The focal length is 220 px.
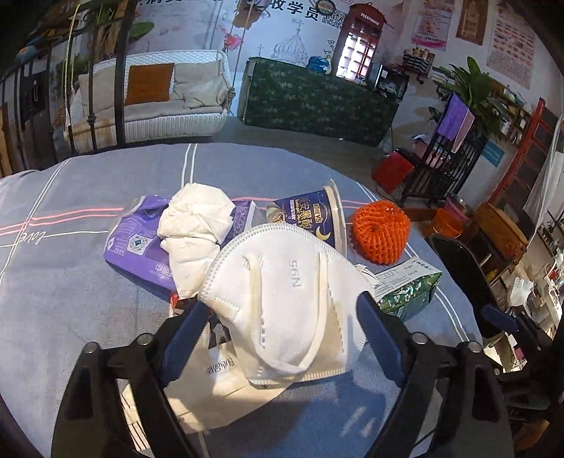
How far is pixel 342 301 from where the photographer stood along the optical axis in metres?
0.120

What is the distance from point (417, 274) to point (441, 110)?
2.606m

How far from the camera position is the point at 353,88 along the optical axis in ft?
6.183

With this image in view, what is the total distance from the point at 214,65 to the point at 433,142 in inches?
63.66

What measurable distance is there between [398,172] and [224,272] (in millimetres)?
1751

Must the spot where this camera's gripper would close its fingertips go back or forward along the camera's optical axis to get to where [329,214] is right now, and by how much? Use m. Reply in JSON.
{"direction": "forward", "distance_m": 0.029}

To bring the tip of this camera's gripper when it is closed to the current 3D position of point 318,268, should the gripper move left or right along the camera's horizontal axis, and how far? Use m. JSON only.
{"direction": "right", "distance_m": 0.019}

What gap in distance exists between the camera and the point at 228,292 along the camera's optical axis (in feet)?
0.293

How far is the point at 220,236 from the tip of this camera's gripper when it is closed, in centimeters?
6.4

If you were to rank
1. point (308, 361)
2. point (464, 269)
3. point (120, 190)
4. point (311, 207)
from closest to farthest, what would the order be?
point (308, 361)
point (311, 207)
point (120, 190)
point (464, 269)

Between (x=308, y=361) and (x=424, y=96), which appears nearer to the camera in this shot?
(x=308, y=361)

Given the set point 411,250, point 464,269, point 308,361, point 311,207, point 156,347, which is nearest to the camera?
point 156,347

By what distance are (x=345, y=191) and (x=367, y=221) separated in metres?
0.122

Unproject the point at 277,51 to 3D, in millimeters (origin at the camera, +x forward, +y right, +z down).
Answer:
(1708, -61, -2029)

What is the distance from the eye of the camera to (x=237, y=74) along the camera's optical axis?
5.911ft

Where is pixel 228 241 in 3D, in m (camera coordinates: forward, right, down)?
(0.170, -0.044, 0.003)

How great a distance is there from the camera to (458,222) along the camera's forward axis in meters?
1.392

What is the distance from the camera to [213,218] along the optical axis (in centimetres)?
15.9

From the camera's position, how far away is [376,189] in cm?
157.4

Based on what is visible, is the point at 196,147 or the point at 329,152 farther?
the point at 329,152

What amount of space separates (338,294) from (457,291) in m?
0.266

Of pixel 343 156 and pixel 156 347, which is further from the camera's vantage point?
pixel 343 156

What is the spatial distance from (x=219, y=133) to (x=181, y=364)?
76.69 inches

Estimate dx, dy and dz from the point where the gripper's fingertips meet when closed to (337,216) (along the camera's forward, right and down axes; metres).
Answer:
(0.026, 0.041, -0.051)

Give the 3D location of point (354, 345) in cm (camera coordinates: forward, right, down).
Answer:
(11.7, 4.4, 6.6)

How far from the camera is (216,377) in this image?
116 millimetres

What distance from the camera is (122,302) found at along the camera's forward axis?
14.1 centimetres
